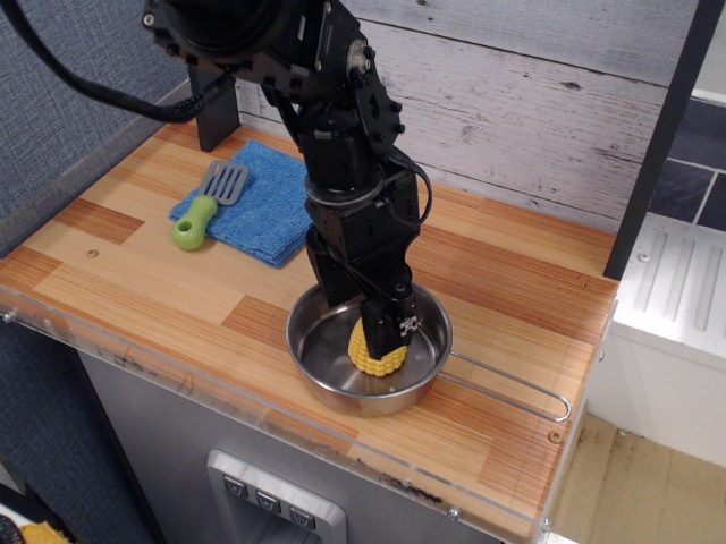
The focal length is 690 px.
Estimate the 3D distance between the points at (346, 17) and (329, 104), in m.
0.056
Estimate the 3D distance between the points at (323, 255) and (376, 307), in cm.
6.0
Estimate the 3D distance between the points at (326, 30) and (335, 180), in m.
0.084
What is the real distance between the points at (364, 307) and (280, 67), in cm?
14.8
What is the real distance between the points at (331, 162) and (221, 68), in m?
0.074
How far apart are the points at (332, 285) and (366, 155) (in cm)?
11.4
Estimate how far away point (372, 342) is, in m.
0.381
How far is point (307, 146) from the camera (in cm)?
32.3
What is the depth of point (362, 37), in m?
0.294
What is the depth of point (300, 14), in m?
0.255
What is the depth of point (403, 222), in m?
0.365
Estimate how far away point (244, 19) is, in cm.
21.6
